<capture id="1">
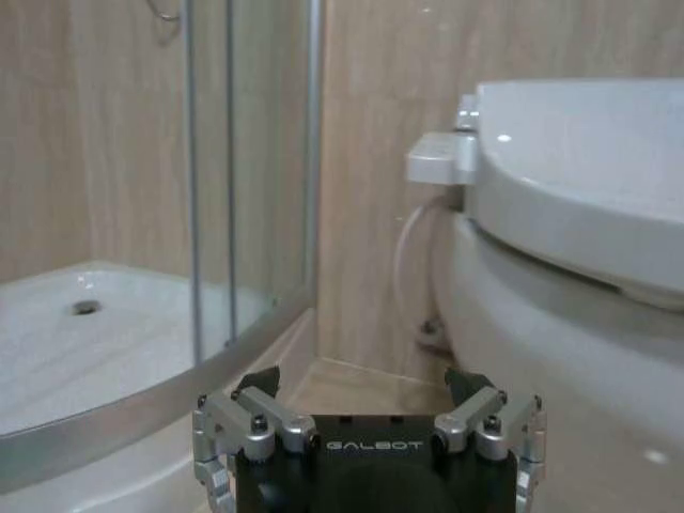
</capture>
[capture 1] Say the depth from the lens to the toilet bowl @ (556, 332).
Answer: 30.1 cm
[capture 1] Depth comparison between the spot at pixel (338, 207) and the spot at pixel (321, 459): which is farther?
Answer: the spot at pixel (338, 207)
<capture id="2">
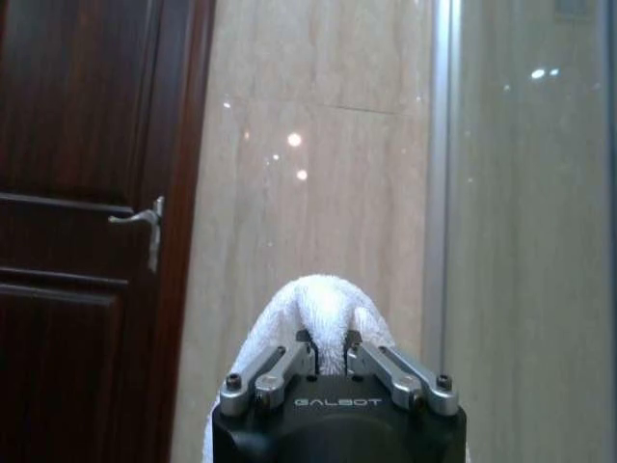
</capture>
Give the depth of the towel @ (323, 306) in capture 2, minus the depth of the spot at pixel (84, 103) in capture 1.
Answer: -98.9 cm
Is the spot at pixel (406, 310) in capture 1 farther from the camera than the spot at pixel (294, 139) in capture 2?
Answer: yes
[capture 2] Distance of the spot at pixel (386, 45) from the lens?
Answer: 72.9 cm
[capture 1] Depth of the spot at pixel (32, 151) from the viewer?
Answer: 106.8 cm
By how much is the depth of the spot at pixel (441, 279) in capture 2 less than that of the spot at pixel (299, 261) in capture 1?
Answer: 39.4 cm
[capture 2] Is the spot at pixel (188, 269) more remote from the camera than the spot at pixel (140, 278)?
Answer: no
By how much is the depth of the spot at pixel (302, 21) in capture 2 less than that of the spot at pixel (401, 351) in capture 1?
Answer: 29.6 cm
